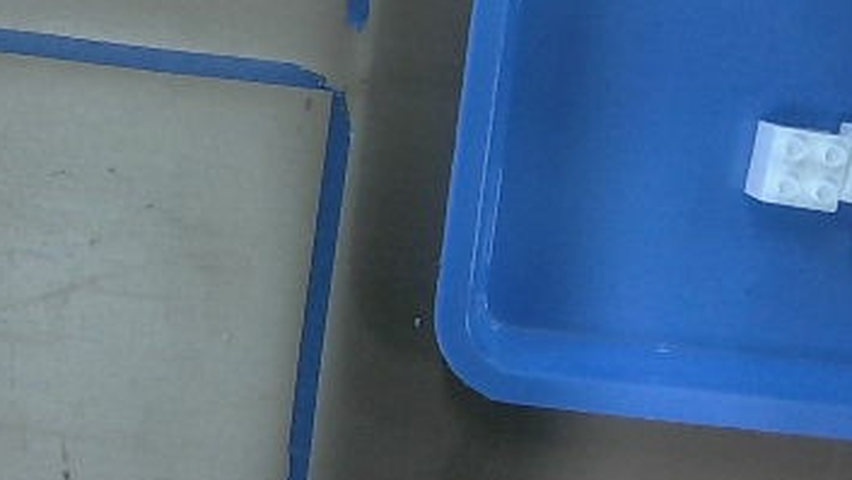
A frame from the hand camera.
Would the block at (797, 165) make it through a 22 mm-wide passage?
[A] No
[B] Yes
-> A
